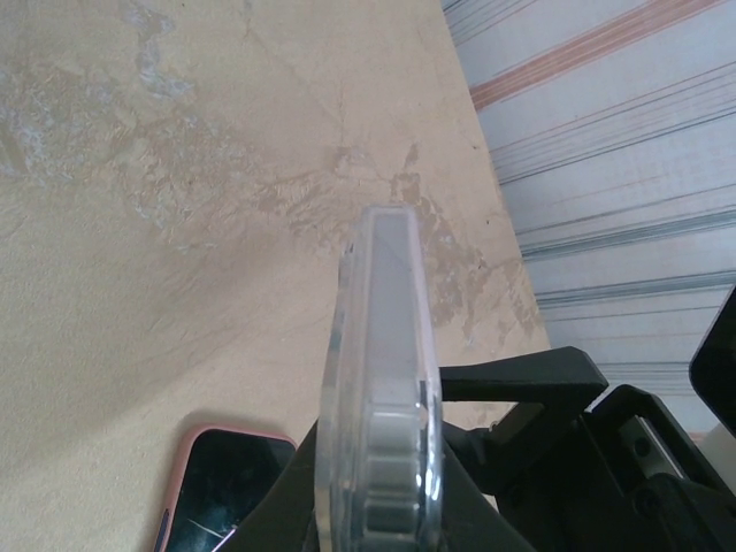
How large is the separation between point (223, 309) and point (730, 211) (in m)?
0.536

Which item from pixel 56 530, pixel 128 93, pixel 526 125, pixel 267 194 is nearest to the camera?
pixel 56 530

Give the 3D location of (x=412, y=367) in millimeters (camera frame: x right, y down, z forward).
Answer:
(8, 15, 70)

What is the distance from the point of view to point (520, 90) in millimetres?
561

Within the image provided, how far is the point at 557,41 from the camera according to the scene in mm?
517

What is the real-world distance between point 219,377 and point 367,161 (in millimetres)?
213

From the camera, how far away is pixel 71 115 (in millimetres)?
218

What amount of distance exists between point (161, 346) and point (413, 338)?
19.7cm

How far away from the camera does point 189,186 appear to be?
0.257 meters

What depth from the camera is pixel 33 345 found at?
0.635ft

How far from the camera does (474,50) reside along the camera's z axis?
57.4 cm

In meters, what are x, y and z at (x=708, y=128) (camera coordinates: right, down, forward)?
(0.364, -0.152, 0.467)

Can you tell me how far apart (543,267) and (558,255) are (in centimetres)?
2.7

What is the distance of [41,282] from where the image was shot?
0.199 metres

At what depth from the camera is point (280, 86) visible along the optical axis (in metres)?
0.318

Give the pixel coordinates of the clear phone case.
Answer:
(380,380)

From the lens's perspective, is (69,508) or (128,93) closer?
(69,508)

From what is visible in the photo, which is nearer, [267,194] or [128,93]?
[128,93]
